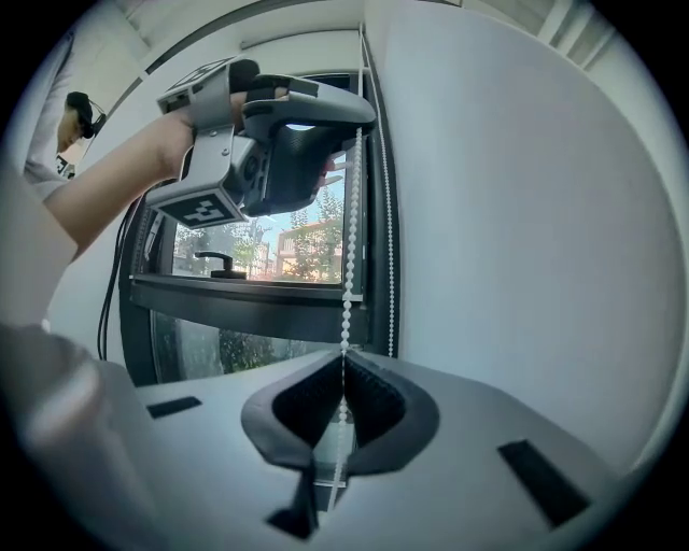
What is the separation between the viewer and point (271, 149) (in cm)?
10.3

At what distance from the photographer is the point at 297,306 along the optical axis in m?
0.262

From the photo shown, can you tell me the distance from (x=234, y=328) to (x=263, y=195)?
0.269 m

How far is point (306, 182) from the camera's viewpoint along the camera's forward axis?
119 millimetres

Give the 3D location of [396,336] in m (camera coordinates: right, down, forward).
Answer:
(0.070, 0.085, 0.206)

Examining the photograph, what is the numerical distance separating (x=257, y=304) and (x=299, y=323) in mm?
83

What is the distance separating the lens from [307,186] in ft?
0.398

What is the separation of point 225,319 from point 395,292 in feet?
1.011

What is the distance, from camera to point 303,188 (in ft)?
0.397

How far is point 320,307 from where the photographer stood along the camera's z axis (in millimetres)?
261

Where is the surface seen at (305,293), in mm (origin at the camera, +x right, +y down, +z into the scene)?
(-63, 31, 251)

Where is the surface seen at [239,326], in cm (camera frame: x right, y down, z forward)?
(-19.6, 9.9, 26.4)

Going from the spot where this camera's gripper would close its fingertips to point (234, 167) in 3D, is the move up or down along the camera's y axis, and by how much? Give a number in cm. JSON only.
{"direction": "up", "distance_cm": 11.4}

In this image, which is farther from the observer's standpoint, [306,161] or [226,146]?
[306,161]

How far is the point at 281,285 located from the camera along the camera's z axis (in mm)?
267

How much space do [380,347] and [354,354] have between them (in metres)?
0.122

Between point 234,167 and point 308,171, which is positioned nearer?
point 234,167

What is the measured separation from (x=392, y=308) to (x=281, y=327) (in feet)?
0.608

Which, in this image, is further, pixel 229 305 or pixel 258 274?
pixel 258 274

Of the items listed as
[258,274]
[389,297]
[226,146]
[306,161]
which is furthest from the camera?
[258,274]

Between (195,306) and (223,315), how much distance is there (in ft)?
0.272

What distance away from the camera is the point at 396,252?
0.715ft

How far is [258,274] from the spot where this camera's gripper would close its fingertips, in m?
0.350

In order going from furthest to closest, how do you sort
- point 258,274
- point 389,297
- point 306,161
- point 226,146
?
point 258,274 → point 389,297 → point 306,161 → point 226,146

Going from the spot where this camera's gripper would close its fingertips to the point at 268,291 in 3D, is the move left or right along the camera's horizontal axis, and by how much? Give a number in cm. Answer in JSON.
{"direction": "left", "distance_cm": 11.9}

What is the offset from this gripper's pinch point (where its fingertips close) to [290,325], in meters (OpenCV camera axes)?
(-0.086, 0.035, 0.154)

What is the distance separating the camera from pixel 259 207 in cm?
11.5
